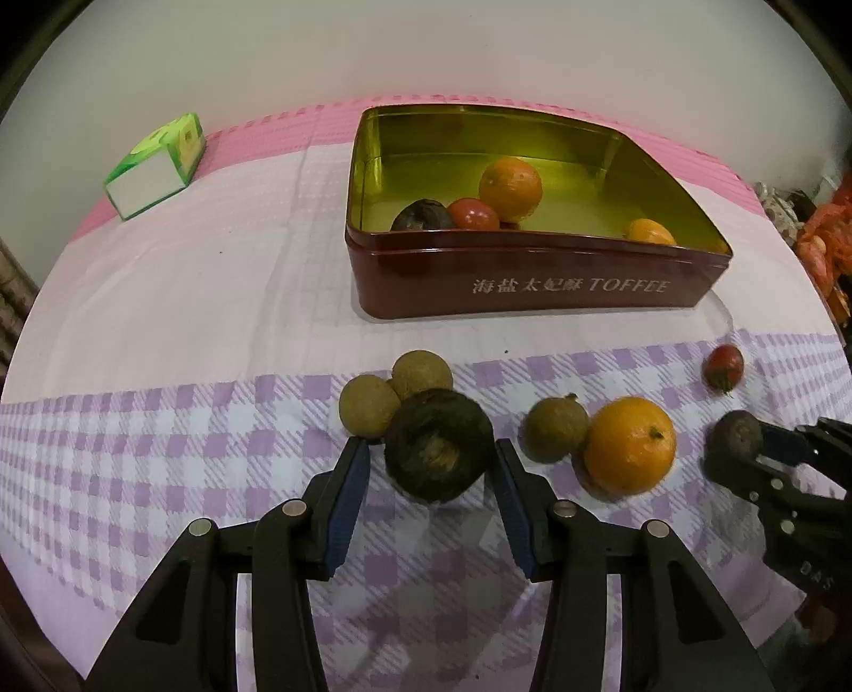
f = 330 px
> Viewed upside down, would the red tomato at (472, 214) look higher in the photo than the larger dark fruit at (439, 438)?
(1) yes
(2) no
2
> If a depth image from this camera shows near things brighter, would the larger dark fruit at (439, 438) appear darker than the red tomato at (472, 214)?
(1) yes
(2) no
2
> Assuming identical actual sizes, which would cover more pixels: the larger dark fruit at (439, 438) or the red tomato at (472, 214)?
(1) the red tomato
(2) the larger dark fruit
2
